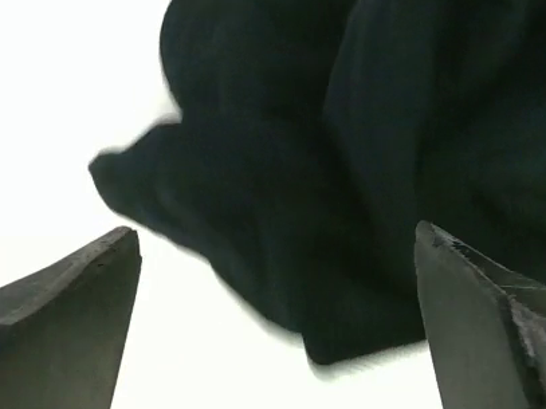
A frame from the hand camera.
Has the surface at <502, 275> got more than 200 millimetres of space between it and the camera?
No

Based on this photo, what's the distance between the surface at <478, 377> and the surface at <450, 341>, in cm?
Roughly 1.6 centimetres.

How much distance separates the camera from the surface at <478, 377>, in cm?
Approximately 10.4 centimetres.

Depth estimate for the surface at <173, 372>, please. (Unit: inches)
Somewhere near 16.9 inches.

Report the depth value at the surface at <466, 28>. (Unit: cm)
The depth is 18.3 centimetres.

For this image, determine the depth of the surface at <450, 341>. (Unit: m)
0.120 metres from the camera.

